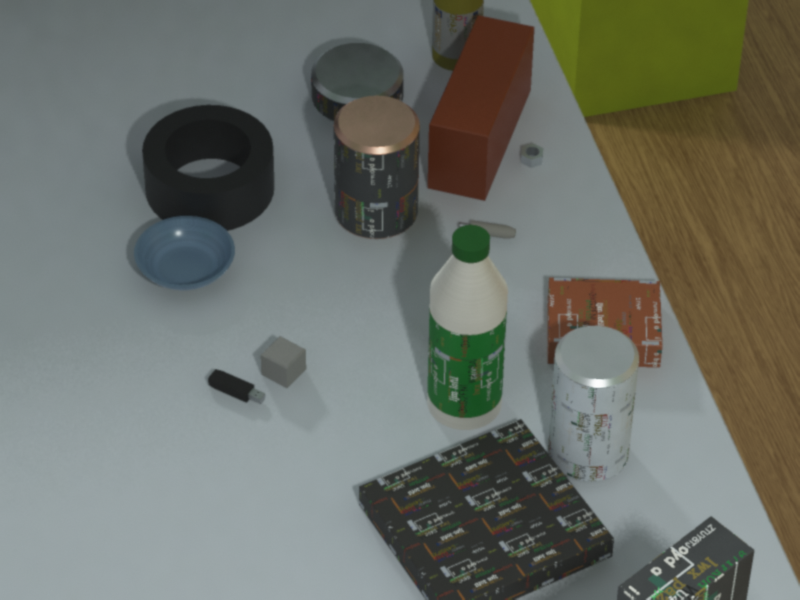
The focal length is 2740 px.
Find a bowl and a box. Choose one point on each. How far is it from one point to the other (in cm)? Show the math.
Bowl: pixel (184, 252), depth ~ 239.3 cm
Box: pixel (486, 519), depth ~ 216.1 cm
Offset in the image plane ~ 33.4 cm
Depth offset = 239.3 - 216.1 = 23.2 cm
Straight-line distance = sqrt(offset in the image plane**2 + depth offset**2) = sqrt(33.4**2 + 23.2**2) = 40.7 cm
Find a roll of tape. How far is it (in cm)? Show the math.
Location: (209, 141)
Edge pixels: (143, 168), (273, 168)
Apparent span = 273 - 143 = 130 px
Actual span ~ 11.4 cm
Distance from the camera = focal length * actual span / apparent span = 2740 * 11.4 / 130 = 240.3 cm
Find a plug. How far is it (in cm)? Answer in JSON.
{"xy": [494, 229], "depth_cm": 240.8}
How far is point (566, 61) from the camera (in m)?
3.679
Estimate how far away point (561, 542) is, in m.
2.145
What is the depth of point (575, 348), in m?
2.157
